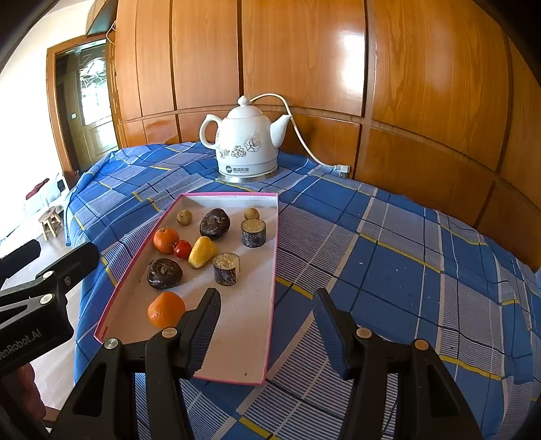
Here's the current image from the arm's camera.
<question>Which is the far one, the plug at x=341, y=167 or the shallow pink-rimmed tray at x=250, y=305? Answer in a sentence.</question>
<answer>Comparing the plug at x=341, y=167 with the shallow pink-rimmed tray at x=250, y=305, the object at greater depth is the plug.</answer>
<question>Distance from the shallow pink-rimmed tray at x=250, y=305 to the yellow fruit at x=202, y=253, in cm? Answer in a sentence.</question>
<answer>The yellow fruit at x=202, y=253 and the shallow pink-rimmed tray at x=250, y=305 sit about 9.0 centimetres from each other.</answer>
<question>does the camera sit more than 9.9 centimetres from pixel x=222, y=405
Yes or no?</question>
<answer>Yes</answer>
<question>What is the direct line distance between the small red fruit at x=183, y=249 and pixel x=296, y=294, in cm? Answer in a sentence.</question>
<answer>The actual distance between the small red fruit at x=183, y=249 and pixel x=296, y=294 is close to 15.8 centimetres.</answer>
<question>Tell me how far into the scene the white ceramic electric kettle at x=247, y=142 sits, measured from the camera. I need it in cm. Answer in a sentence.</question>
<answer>The distance between the lens and the white ceramic electric kettle at x=247, y=142 is 40.6 centimetres.</answer>
